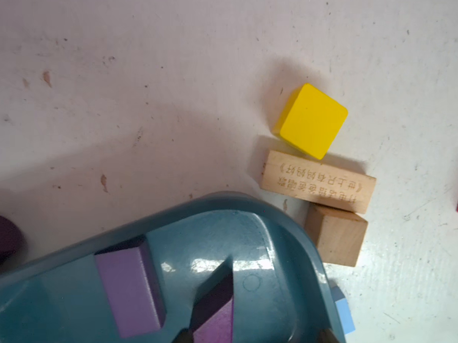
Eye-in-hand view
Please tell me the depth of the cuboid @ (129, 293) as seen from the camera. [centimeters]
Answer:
16.9
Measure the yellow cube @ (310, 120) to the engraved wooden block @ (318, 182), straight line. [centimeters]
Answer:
4.0
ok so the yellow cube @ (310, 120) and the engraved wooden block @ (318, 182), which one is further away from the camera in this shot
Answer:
engraved wooden block
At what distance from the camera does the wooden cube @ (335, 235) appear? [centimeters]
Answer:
15.8
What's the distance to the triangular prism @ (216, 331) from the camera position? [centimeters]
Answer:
16.8
